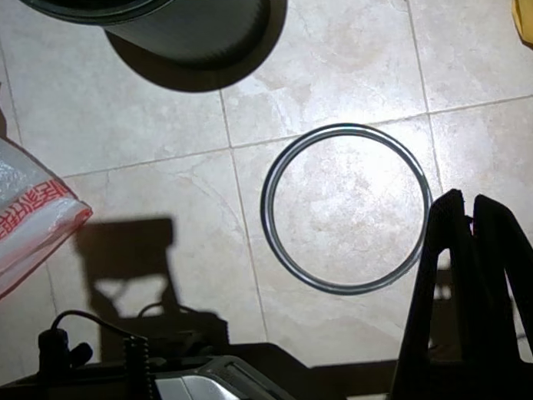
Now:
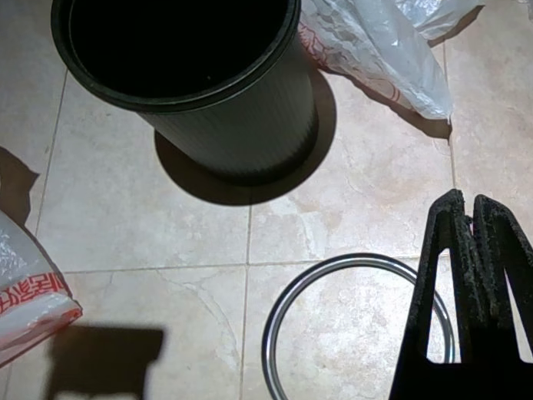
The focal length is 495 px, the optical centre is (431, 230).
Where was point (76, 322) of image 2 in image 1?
[89, 220]
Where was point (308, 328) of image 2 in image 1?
[299, 198]
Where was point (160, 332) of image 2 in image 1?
[168, 220]
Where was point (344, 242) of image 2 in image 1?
[317, 115]
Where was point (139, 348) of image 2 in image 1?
[152, 236]
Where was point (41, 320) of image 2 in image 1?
[59, 223]
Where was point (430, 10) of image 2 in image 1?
out of view
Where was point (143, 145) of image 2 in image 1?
[94, 38]
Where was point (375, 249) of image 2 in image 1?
[348, 118]
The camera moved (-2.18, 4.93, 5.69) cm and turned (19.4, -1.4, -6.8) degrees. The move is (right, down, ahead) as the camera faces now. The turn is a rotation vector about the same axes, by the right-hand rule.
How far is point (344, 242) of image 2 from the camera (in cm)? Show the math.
Same point in image 1: (317, 115)
Lens distortion: small
Corrected for the turn = (317, 115) rotated by (-19.4, 1.4, 6.8) degrees = (336, 273)
Parallax in y = 273 - 242 = 31 px
Pixels from centre = 273 - 230 = 43 px
Depth = (focal length × move down - pixels from centre × move ahead) / parallax = (495 × 4.93 - 43 × 5.69) / 31 = (2440.35 - 244.67) / 31 = 2195.68 / 31 = 70.8 cm
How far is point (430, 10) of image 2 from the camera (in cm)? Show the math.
Same point in image 1: out of view, so can't triangulate
Depth ≈ 75.4 cm
